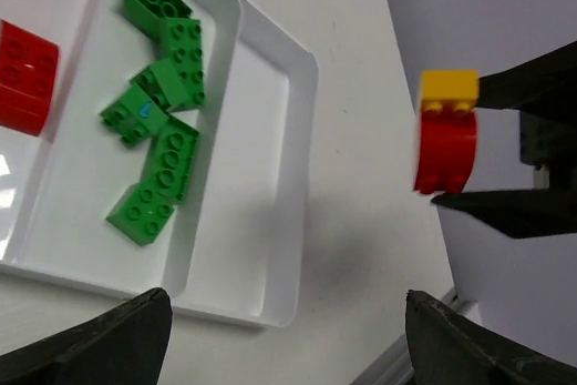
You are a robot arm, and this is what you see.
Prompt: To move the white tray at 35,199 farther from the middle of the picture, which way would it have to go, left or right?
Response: left

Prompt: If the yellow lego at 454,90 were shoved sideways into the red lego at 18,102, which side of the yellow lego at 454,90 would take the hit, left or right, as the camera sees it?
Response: left

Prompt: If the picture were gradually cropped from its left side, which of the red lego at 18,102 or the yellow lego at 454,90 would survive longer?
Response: the yellow lego

